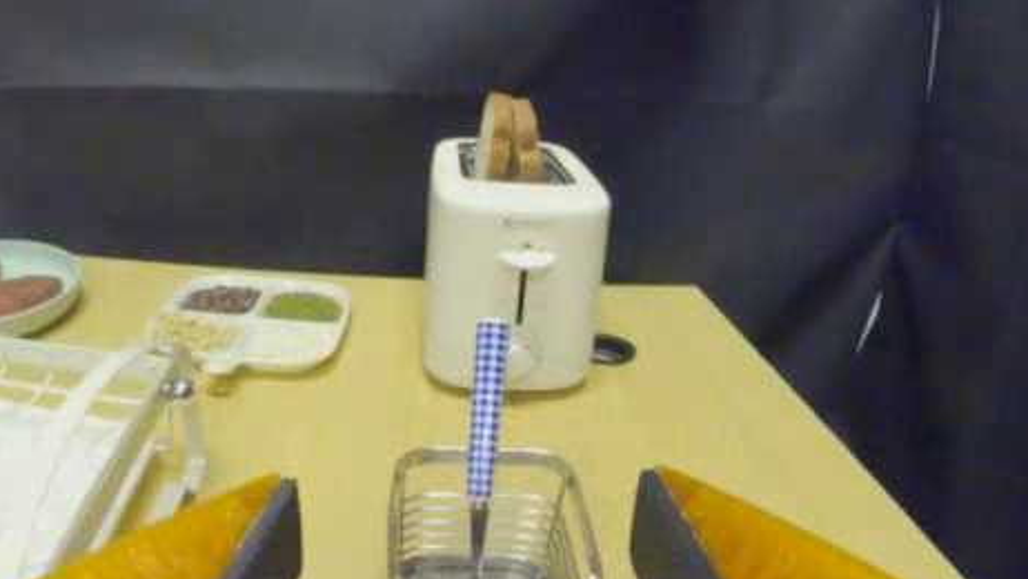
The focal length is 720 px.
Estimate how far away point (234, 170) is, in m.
0.774
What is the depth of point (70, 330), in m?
0.527
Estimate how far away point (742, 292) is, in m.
0.899
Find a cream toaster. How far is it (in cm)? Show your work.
Position in the image: (512, 272)
Opposite edges: (426, 262), (601, 271)
Apparent span = √((601 − 426)² + (271 − 262)²) = 175 px
True span ≈ 11.8 cm
Depth = focal length × true span / apparent span = 720 × 11.8 / 175 = 48.5 cm
